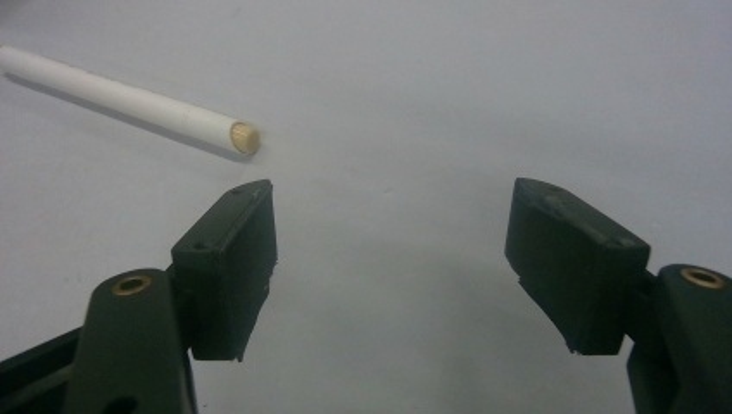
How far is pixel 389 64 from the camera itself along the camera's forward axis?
0.168 m

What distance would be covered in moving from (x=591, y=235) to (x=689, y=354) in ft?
0.080

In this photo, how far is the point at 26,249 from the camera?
14.1cm

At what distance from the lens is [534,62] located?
0.163m

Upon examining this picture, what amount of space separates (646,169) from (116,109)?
0.712 feet

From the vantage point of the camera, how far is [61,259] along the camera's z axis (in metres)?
0.139

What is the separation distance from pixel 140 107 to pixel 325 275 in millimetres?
108

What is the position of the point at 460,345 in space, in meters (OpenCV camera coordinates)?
(0.029, 0.043, 0.116)

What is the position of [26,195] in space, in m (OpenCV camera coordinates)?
(-0.138, -0.004, 0.152)

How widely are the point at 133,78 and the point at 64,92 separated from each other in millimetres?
33

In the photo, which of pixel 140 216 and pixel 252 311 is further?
pixel 140 216

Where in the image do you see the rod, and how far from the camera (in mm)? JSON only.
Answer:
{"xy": [121, 99], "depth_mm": 161}

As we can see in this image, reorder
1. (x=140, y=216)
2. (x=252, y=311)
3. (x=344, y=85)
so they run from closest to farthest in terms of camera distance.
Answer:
(x=252, y=311)
(x=140, y=216)
(x=344, y=85)

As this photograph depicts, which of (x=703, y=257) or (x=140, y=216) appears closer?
(x=703, y=257)

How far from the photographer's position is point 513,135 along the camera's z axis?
0.148 m

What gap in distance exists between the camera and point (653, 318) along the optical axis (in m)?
0.064

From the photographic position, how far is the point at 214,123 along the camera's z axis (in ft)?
0.478

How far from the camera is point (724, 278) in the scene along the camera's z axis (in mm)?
65
